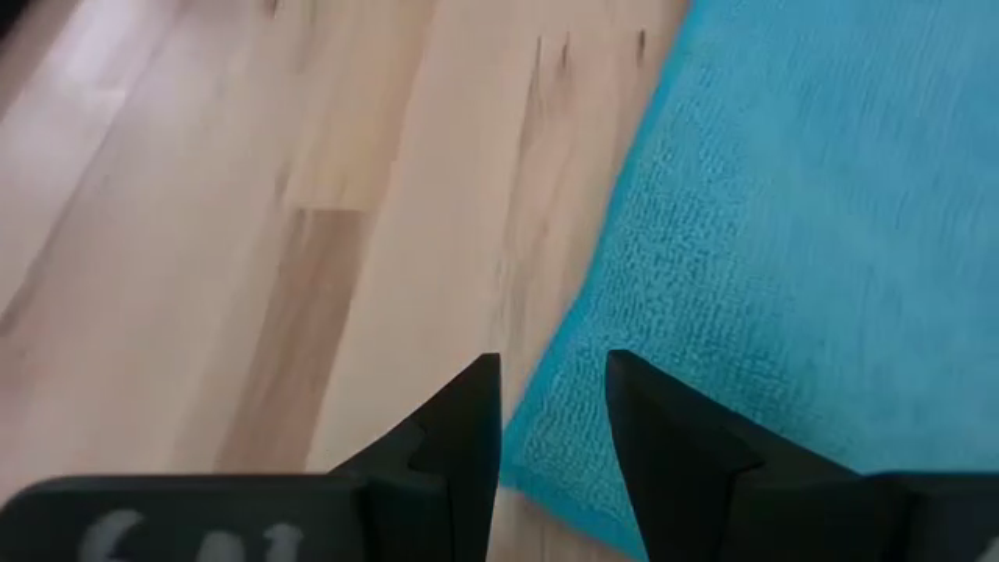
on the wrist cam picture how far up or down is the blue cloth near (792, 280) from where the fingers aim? 0.4 inches up
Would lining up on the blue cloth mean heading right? Yes
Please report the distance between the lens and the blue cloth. 5.2 inches
